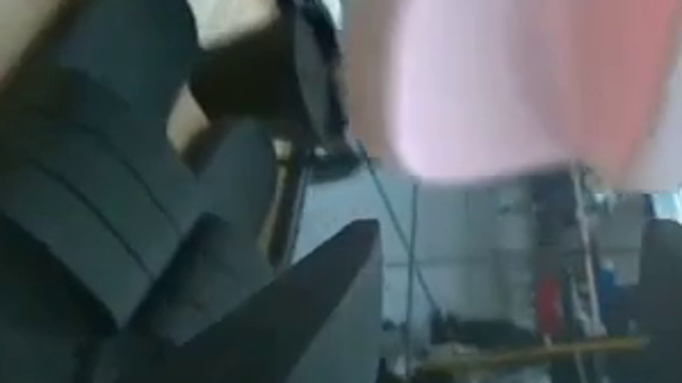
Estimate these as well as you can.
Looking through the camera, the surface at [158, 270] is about 35.1 cm away.
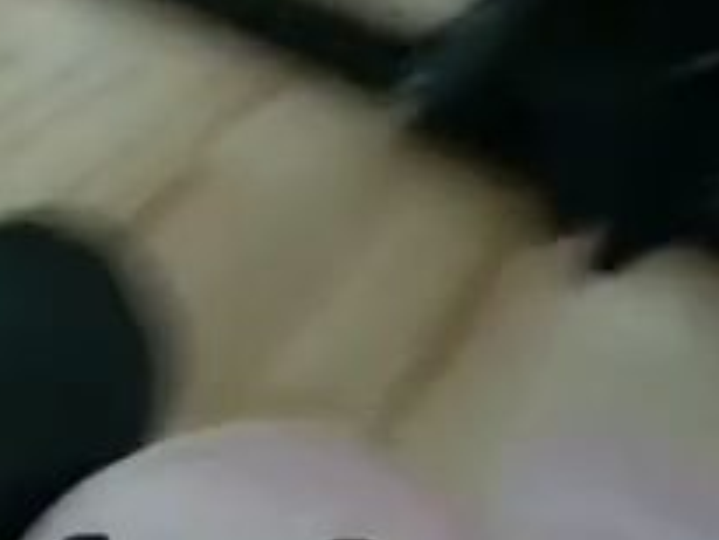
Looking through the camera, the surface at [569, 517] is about 30.2 cm away.
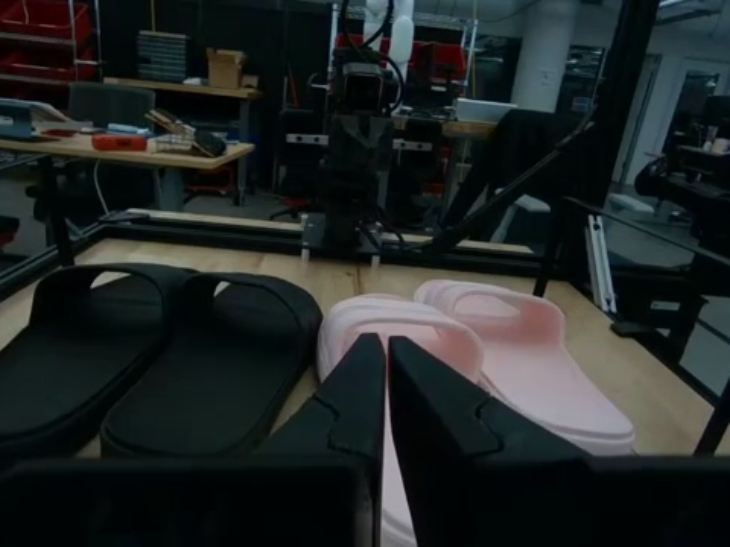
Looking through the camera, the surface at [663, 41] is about 413.0 cm away.
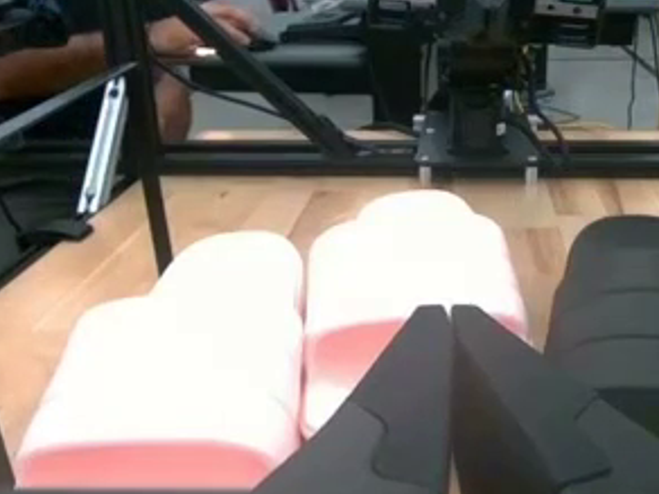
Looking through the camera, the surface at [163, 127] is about 85.7 cm away.
